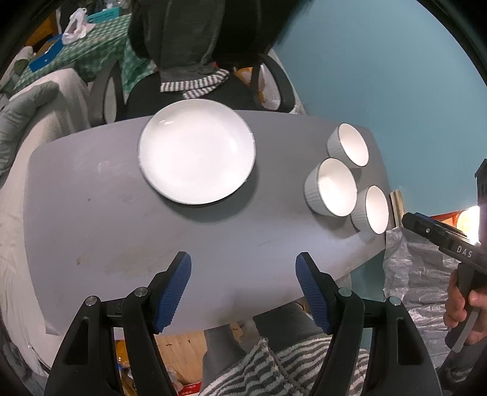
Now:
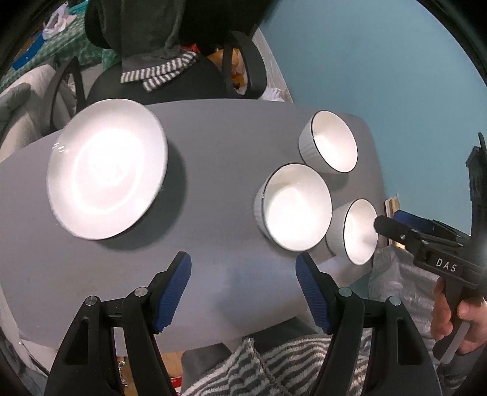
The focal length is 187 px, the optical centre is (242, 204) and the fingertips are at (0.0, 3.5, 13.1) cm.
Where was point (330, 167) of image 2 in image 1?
[352, 163]
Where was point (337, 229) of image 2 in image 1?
[360, 208]
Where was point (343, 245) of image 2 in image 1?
[365, 218]
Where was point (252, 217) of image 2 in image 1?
[303, 198]
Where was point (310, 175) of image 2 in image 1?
[340, 168]
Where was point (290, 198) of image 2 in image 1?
[326, 185]
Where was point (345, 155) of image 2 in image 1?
[360, 154]
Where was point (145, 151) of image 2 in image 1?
[228, 146]
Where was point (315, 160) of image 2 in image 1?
[341, 157]
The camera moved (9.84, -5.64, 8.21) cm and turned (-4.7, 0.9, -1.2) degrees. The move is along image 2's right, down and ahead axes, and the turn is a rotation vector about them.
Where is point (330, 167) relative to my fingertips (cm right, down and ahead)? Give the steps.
Match in image 1: (352, 163)
Lens distortion: too large to triangulate
Depth by eye ≈ 26.3 cm
Right of the camera ≈ 13.6 cm
Down from the camera ≈ -5.6 cm
Offset = (right, down, depth) − fingertips = (13.6, -5.6, 26.3) − (0.0, 3.5, 13.1) = (13.6, -9.1, 13.2) cm
Between the fingers? no
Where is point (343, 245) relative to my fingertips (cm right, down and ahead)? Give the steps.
Match in image 1: (365, 218)
Lens distortion: noticeable, but triangulation still works here
With the camera's turn undone = (365, 218) rotated by (4.7, -0.9, 1.2) degrees = (360, 205)
Disparity in y = 205 − 245 = -40 px
Pixels from centre = 205 − 204 = 1 px
Depth = (focal length × move down − pixels from centre × move ahead) / disparity = (187 × (-5.64) − 1 × 8.21) / (-40) = (-1054.68 − 8.21) / (-40) = -1062.89 / (-40) = 26.6 cm
Right of the camera ≈ 16.3 cm
Down from the camera ≈ 6.6 cm
Offset = (right, down, depth) − fingertips = (16.3, 6.6, 26.6) − (0.0, 3.5, 13.1) = (16.3, 3.1, 13.5) cm
Between the fingers? no
